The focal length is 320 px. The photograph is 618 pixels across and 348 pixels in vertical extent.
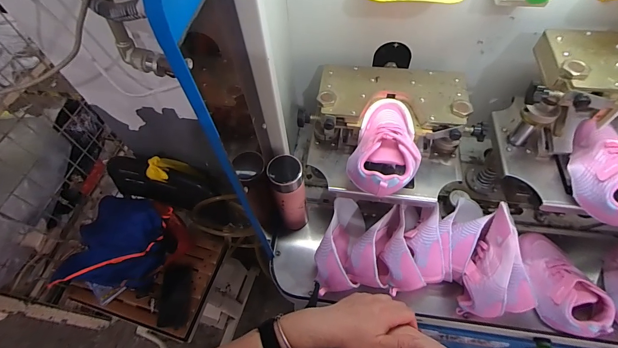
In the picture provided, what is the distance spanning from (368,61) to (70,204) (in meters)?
1.07

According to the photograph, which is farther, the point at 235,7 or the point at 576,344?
the point at 576,344

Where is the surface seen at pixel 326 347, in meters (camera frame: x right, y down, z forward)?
(0.023, 0.223, 0.406)

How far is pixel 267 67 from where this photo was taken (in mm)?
434

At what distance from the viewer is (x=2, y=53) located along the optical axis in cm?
77.5

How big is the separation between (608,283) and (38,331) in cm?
206.0

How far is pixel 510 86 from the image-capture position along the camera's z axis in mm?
714

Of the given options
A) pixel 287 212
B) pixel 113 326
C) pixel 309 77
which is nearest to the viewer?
pixel 287 212

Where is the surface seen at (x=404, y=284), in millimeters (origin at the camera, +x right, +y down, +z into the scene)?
(183, 211, 605)

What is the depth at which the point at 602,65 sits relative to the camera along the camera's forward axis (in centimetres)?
48.7

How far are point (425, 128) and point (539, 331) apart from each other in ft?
1.49

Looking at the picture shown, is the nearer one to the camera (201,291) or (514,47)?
(514,47)

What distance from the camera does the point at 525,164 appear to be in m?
0.61

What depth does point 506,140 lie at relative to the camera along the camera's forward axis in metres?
0.63

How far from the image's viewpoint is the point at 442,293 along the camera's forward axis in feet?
2.22

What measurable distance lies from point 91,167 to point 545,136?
1321 mm

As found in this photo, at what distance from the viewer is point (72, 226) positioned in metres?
1.08

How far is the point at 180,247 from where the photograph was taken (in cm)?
91.3

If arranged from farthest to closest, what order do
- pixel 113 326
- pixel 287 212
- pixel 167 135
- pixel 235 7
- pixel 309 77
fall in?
pixel 113 326 > pixel 167 135 > pixel 309 77 > pixel 287 212 > pixel 235 7

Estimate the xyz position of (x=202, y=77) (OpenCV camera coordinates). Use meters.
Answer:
(-0.229, -0.207, 0.677)

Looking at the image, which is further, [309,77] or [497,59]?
[309,77]

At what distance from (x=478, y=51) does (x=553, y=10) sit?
128 mm

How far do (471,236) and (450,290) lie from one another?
14.4 cm
